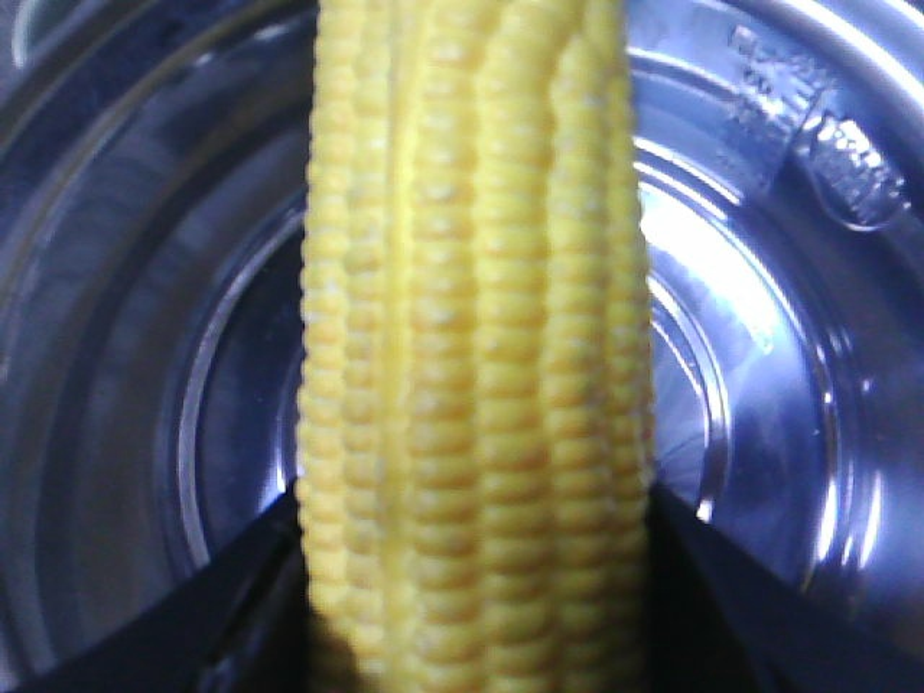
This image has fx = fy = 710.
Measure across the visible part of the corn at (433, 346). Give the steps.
Real size ≈ 4.3 cm
Edge pixels: (306, 346), (647, 346)
Size in the image = 647 − 306 = 341 px
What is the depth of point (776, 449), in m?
0.183
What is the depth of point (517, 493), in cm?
7.6
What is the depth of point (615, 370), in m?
0.086
